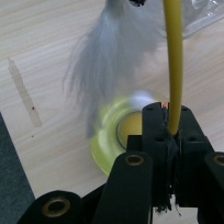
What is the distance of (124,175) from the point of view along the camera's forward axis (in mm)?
68

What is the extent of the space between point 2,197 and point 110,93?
80.4 centimetres

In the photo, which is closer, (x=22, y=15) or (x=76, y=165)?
(x=76, y=165)

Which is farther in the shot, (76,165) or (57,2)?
(57,2)

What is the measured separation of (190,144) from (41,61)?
0.252 meters

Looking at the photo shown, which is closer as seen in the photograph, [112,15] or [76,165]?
[76,165]

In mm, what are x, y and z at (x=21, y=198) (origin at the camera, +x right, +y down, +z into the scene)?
(-322, 311, 909)

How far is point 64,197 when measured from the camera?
6.4 centimetres

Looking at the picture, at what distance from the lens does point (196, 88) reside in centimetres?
28.3

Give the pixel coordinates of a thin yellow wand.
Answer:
(172,50)

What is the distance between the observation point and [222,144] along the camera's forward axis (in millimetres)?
272

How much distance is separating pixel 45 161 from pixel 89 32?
0.531 ft

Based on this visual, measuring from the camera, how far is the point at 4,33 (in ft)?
0.992

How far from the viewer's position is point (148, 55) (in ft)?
0.956

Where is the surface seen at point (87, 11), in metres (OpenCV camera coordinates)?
(-0.030, -0.125, 0.302)

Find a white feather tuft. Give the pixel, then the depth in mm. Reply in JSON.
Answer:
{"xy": [100, 62], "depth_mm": 293}

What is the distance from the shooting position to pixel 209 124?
276 millimetres

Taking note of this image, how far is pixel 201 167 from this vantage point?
7.4cm
